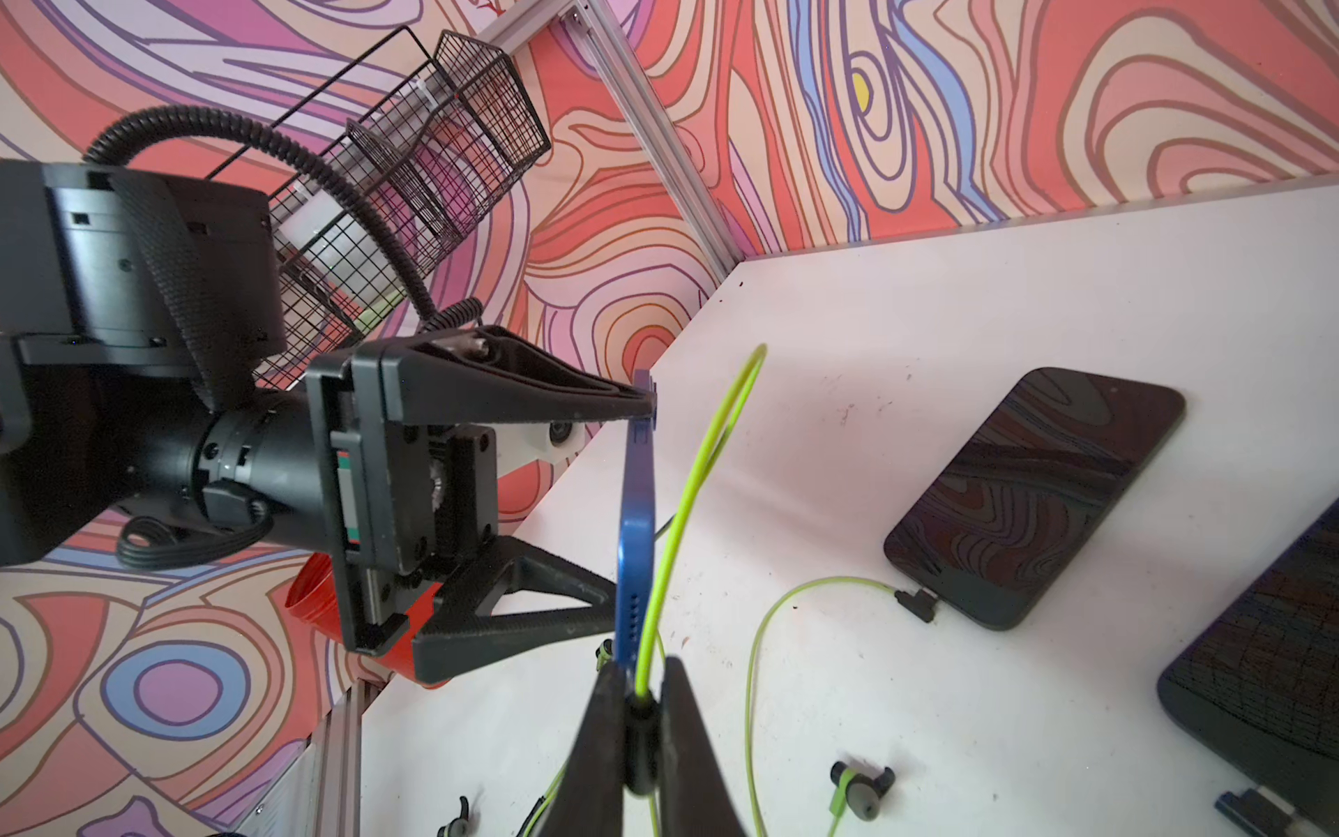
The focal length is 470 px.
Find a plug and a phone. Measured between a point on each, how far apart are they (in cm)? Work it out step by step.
Plug: at (917, 606), depth ~ 24.9 cm
Phone: at (1036, 500), depth ~ 24.7 cm
Difference in the image plane ~ 8.1 cm
Depth difference = 24.9 - 24.7 = 0.2 cm
Total distance = sqrt(difference in the image plane**2 + depth difference**2) = sqrt(8.1**2 + 0.2**2) = 8.1 cm
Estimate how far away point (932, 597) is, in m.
0.25
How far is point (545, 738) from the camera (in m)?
0.35
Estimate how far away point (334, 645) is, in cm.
54.8
